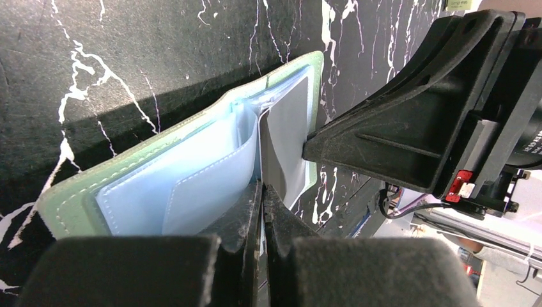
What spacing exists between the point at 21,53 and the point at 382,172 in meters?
0.171

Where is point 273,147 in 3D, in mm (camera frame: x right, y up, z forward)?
(4, 5, 149)

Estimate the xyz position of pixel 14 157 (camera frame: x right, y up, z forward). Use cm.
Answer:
(-7.3, 0.0, 7.9)

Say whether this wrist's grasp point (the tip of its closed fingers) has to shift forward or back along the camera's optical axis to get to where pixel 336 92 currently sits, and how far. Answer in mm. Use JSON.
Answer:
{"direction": "forward", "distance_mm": 70}

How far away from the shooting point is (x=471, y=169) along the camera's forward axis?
0.150 metres

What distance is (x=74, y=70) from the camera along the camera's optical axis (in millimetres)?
85

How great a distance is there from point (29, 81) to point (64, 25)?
1.9cm

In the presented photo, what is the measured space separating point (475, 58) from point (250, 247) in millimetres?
149

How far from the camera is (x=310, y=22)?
0.170m

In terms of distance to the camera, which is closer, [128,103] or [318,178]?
[128,103]

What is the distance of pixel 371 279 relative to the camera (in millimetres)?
30

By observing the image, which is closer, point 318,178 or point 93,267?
point 93,267

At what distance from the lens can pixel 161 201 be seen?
0.107 meters

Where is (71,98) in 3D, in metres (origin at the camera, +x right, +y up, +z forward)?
(-0.061, 0.018, 0.086)

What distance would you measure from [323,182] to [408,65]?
115mm

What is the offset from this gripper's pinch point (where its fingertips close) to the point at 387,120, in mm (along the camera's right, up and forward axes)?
(73, 39, 12)

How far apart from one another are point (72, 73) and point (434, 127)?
0.172 m

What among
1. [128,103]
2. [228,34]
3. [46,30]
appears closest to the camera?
[46,30]

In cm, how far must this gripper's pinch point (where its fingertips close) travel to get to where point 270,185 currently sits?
0.8

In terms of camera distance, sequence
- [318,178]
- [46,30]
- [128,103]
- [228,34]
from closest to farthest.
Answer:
[46,30]
[128,103]
[228,34]
[318,178]

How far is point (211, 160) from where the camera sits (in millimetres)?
121

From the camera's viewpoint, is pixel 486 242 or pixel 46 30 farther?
pixel 486 242

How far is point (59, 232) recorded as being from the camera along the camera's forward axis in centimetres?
8.6

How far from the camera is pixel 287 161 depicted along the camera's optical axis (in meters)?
0.167

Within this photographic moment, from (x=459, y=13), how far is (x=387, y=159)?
1.429 feet

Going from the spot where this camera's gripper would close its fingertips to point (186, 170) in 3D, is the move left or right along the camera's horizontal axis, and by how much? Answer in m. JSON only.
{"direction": "left", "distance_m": 0.030}

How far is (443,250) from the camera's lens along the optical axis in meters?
0.033
